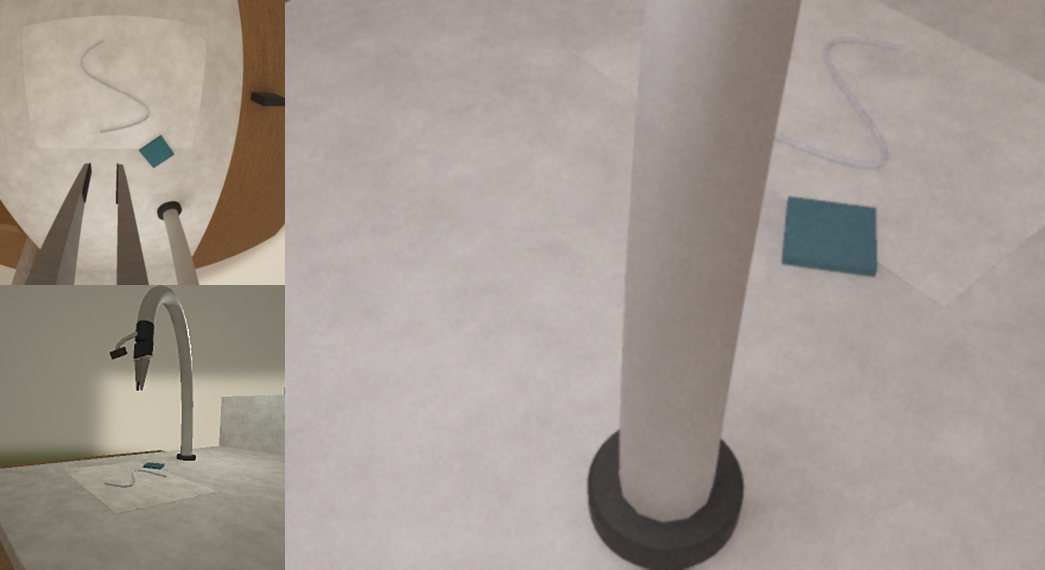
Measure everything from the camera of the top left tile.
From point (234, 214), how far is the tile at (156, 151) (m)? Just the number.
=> 2.560
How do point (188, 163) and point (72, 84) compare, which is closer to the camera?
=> point (72, 84)
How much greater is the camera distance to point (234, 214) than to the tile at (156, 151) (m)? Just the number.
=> 1.793
